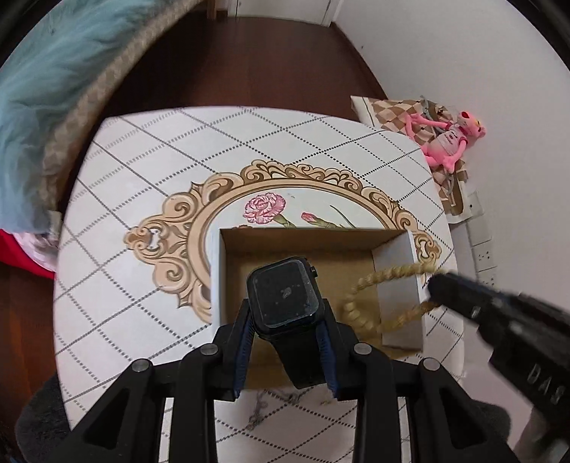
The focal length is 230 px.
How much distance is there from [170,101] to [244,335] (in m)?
1.125

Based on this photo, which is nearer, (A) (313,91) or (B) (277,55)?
(A) (313,91)

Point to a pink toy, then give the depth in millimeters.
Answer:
(448,139), 588 millimeters

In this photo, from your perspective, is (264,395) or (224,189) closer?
(264,395)

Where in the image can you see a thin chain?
(256,417)

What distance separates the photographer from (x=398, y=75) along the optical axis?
2.957ft

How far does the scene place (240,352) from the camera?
3.08 inches

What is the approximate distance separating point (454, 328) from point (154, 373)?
0.364 meters

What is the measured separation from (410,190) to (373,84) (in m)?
1.219

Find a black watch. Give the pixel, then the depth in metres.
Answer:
(284, 296), 0.103 metres

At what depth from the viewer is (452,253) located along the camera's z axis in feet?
0.969

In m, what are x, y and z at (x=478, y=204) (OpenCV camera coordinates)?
(0.645, -0.102, 0.573)

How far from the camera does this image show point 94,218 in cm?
21.4

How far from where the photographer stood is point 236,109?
307mm

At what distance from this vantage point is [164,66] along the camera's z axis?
950 mm

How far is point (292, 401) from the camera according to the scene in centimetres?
19.1

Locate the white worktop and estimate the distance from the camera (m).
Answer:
(131, 290), 0.199 m

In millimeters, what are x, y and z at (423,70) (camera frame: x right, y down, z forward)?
(619, -735, 717)

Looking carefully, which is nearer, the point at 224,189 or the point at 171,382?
the point at 171,382

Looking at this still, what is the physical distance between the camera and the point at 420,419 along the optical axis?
0.145 ft

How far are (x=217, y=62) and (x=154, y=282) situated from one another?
4.334 feet

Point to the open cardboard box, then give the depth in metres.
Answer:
[216, 275], 0.156 metres
